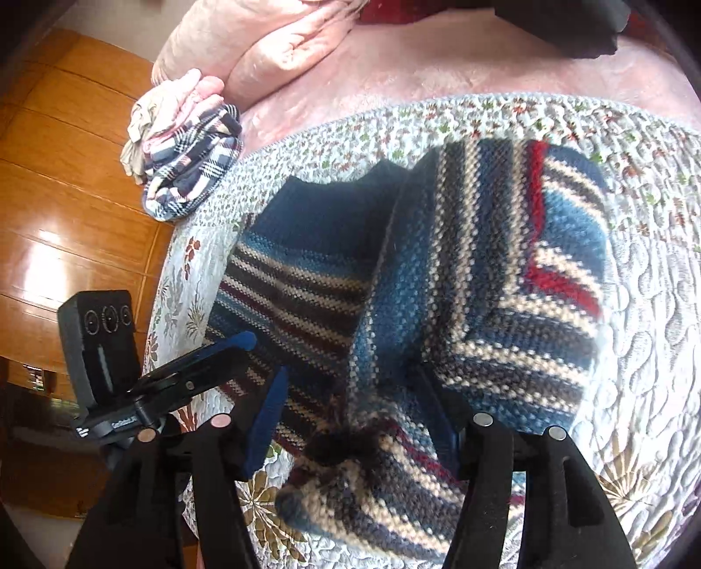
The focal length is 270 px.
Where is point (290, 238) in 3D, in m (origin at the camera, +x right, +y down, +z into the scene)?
(-0.064, -0.062, 0.272)

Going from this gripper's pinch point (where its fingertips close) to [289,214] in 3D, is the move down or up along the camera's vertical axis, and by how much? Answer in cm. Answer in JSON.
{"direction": "up", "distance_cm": 12.9}

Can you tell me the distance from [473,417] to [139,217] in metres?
1.986

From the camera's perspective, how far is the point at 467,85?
22.1 centimetres

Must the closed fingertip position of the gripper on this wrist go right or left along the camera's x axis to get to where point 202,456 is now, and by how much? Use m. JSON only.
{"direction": "left", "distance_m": 0.043}

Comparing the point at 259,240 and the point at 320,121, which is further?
the point at 320,121

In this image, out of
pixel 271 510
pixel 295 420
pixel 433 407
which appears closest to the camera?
pixel 433 407

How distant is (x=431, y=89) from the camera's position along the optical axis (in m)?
0.250

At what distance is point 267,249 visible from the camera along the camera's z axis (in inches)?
11.56

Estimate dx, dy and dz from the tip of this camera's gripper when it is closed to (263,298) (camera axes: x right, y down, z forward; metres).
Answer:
(-0.097, -0.036, 0.155)

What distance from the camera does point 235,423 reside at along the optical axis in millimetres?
75

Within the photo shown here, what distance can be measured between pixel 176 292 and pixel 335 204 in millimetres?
503

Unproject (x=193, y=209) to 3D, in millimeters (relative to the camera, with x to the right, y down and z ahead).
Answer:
(-373, -210, 533)

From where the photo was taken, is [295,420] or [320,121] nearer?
[295,420]

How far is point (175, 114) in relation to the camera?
16.98 inches

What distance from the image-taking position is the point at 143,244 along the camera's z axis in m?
1.372

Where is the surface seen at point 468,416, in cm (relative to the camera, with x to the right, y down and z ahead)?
(3.9, 3.9, 7.7)

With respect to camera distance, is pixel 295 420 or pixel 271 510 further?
pixel 271 510

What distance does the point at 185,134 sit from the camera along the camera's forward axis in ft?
1.464

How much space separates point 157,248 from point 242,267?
5.545ft

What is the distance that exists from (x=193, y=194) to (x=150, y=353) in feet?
1.596

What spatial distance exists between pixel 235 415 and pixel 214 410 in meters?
0.337

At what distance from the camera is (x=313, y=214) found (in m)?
0.255

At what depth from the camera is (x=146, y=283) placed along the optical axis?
1.433 m

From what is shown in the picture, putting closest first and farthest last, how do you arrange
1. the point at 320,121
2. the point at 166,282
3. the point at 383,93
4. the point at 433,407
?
the point at 433,407 → the point at 383,93 → the point at 320,121 → the point at 166,282

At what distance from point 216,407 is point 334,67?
662mm

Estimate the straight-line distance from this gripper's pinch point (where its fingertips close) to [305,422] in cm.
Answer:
10.8
